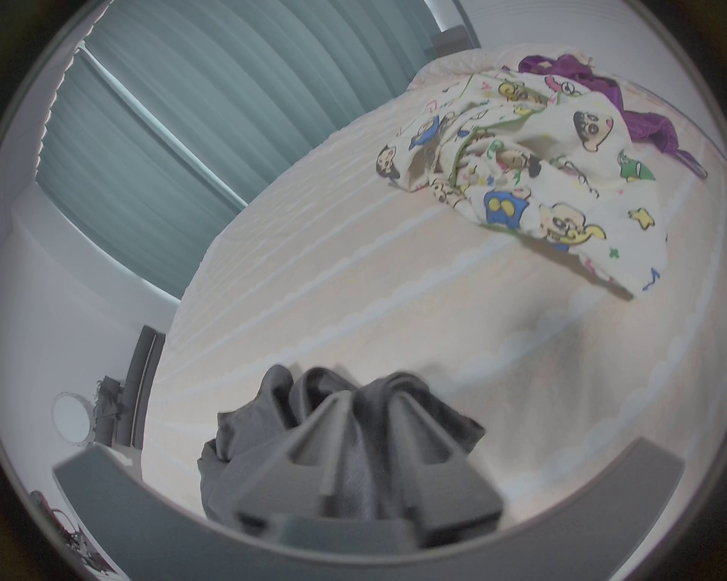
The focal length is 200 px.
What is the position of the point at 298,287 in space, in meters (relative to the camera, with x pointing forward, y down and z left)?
(0.254, -0.005, 0.085)

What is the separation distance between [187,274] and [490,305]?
244.6cm

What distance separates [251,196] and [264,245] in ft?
3.900

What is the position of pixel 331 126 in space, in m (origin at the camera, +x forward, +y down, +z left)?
(1.017, -1.050, 0.202)

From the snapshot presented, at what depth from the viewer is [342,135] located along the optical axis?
67.1 centimetres

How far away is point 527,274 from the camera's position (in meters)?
0.116

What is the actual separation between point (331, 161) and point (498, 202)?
1.743 ft

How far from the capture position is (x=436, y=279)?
15.6 cm

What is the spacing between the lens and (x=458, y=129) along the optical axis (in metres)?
0.151

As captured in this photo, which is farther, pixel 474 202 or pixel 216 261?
pixel 216 261

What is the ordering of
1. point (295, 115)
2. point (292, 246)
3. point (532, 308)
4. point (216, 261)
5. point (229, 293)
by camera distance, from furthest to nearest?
point (295, 115) → point (216, 261) → point (229, 293) → point (292, 246) → point (532, 308)

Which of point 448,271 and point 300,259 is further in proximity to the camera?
point 300,259

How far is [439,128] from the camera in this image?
0.159m

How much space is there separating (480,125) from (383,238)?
0.154 m

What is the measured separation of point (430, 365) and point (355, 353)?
0.063 meters

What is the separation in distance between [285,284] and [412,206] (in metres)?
0.203

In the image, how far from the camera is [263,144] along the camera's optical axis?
1004mm

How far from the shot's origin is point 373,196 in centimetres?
27.3

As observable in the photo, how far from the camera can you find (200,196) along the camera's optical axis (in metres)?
1.124

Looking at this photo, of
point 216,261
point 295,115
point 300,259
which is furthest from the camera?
point 295,115

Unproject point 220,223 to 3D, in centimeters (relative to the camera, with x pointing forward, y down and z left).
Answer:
(134.7, -55.3, 116.9)

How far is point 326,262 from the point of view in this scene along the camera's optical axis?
9.70 inches

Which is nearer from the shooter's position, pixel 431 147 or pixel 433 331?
pixel 433 331
